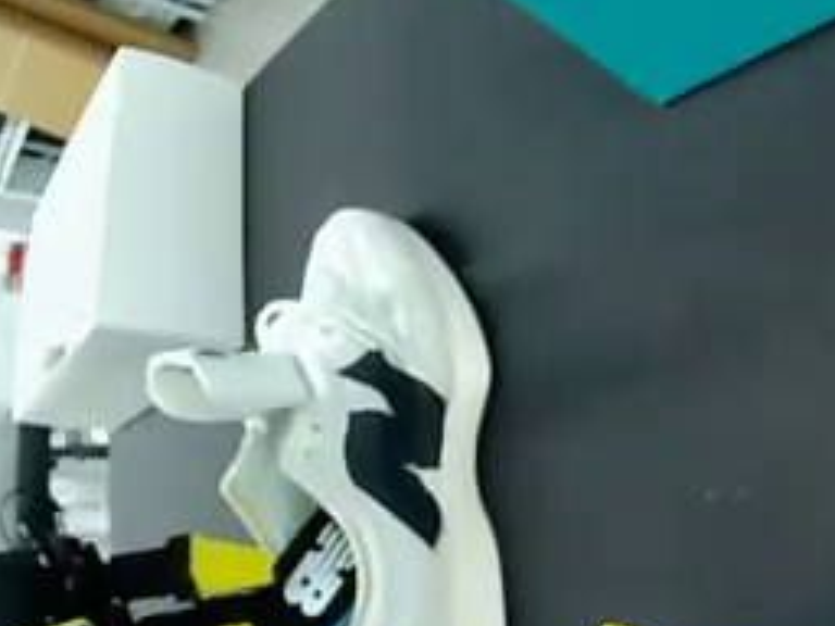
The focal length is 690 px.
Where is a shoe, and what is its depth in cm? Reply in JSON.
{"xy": [363, 383], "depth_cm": 34.4}
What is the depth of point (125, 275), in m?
0.546
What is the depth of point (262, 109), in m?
0.647
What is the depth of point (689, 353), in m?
0.278
